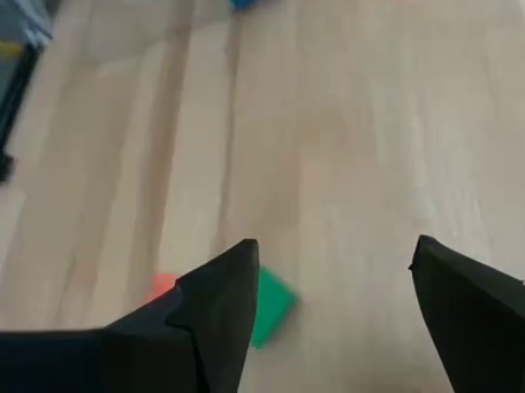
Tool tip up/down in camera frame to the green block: down
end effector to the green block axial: 5 cm
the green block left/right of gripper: left
